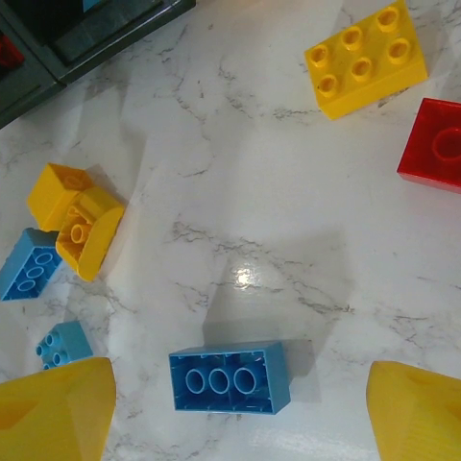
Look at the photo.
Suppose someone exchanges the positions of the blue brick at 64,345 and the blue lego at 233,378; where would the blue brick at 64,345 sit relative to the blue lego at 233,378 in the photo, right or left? Right.
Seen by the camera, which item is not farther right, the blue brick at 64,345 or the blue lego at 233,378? The blue brick.
